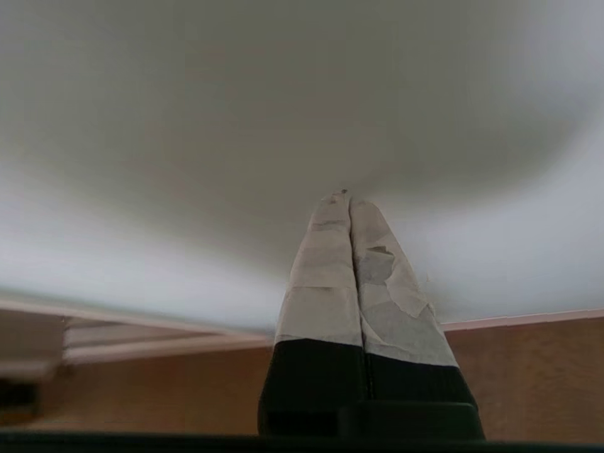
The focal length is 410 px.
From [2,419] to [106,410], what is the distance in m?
0.200

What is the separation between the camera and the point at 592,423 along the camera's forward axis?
722 mm

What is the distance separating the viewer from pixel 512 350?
784 millimetres

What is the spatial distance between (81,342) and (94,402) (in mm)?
151

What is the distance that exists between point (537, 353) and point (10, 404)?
113.1cm

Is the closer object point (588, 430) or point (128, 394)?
point (588, 430)

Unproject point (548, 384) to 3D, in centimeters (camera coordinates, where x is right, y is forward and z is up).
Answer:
(46.9, 75.4, -30.0)

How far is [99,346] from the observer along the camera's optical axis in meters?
0.913

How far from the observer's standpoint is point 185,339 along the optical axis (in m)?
0.865

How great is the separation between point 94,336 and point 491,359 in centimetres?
85.8

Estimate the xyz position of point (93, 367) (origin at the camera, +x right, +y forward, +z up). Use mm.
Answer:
(-502, 974, -339)

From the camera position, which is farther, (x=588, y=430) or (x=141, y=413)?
(x=141, y=413)

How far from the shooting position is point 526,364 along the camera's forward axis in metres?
0.771

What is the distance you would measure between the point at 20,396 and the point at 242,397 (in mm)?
531

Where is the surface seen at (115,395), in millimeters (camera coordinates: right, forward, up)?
(-433, 939, -393)

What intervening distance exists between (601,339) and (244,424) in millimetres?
726

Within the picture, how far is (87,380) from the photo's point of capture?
965mm

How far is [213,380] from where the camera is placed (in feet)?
2.954

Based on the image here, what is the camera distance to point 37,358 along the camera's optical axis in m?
0.835

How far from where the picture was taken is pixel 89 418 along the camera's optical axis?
36.81 inches
